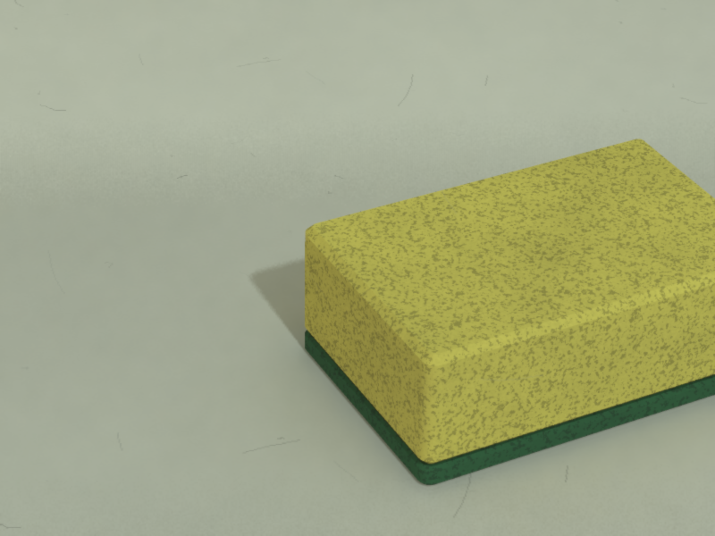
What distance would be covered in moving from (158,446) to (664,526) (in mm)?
128

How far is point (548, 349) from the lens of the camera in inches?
22.22

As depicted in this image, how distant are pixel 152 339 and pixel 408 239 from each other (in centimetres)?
7.9

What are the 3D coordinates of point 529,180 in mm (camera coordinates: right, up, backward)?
(46, 23, -617)

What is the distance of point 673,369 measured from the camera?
0.590 meters

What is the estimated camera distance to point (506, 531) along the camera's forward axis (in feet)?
1.826

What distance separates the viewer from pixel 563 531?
0.557m

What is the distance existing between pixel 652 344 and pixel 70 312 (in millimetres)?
161

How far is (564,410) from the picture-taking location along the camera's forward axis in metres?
0.578

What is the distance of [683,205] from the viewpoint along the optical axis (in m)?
0.608

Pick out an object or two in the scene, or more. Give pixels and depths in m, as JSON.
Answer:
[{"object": "sponge", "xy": [518, 307], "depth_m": 0.567}]

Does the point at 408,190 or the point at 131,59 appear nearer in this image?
the point at 408,190

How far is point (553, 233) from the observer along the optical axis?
0.595 m

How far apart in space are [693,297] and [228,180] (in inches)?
6.65

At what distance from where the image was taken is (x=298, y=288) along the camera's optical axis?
0.642 metres

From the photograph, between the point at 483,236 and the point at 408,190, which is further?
the point at 408,190

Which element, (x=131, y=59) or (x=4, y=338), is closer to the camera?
(x=4, y=338)

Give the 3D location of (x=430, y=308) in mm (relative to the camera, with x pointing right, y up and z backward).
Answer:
(18, -10, -566)
